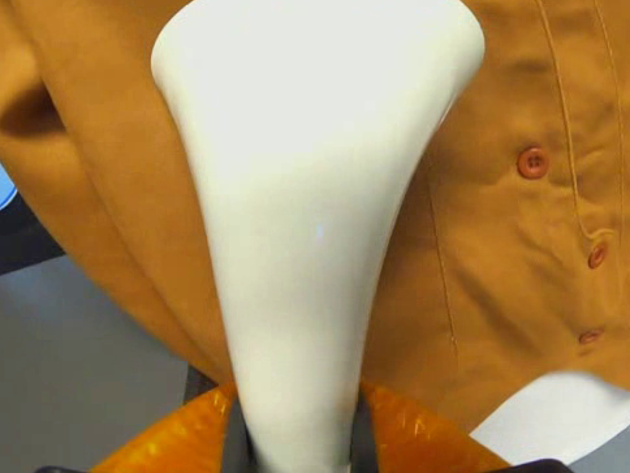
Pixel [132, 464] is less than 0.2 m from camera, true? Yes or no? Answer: yes
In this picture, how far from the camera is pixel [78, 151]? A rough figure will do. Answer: 0.16 m
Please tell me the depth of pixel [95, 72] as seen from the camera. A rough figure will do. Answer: 0.14 m
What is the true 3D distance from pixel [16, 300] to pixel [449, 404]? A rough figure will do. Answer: 0.40 m
